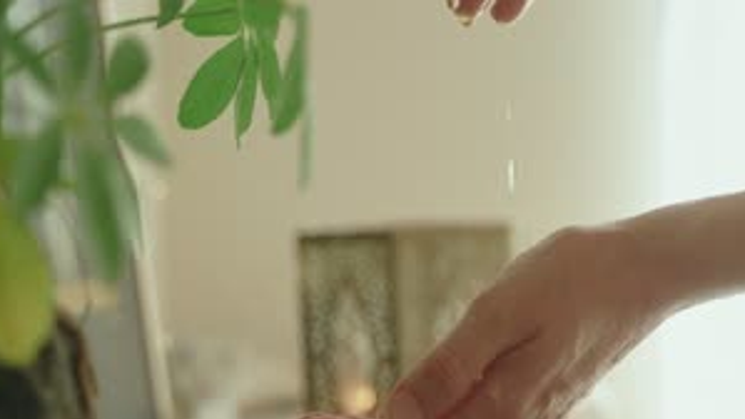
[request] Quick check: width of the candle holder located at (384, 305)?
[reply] 90 mm.
